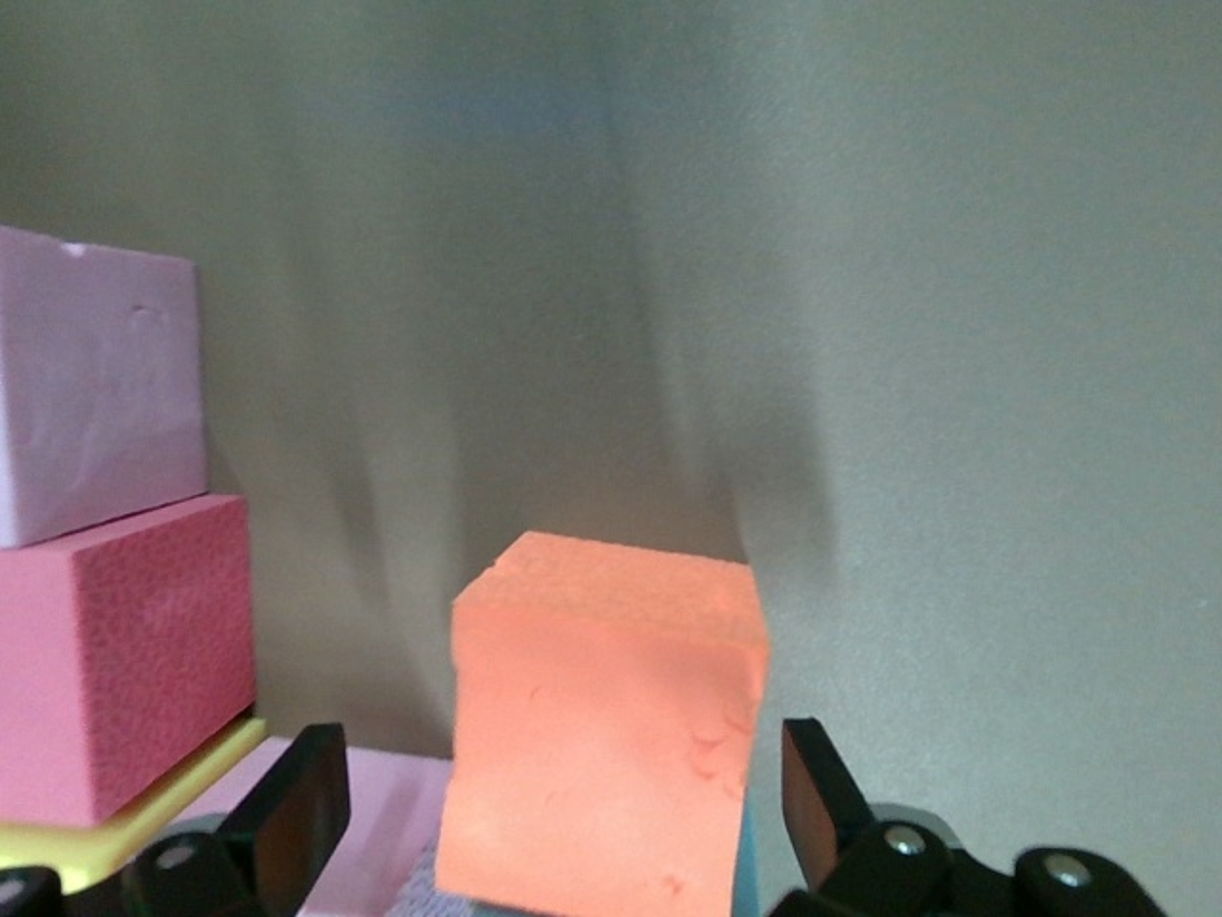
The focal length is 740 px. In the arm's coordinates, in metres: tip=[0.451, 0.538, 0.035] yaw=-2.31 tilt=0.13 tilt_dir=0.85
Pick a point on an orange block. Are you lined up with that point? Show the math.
Orange block: pixel (604, 738)
Spot straight below the gripper: (567, 730)
Gap right in the picture ≈ 0.012 m
Gap up in the picture ≈ 0.011 m
Picture right, in the arm's axes = (cos(yaw), sin(yaw)) = (cos(-2.31), sin(-2.31)) = (-0.674, -0.739)
Picture up, in the arm's axes = (-sin(yaw), cos(yaw)) = (0.739, -0.674)
Move = gap right · picture right + gap up · picture up = 0.012 · (-0.674, -0.739) + 0.011 · (0.739, -0.674) = (0.000, -0.016) m
New position = tip + move = (0.451, 0.538) + (0.000, -0.016) = (0.451, 0.522) m
Distance to move = √(0.000² + (-0.016)²) = 0.016 m
Lined up (within 0.02 m)? 0.016 < 0.02, so yes
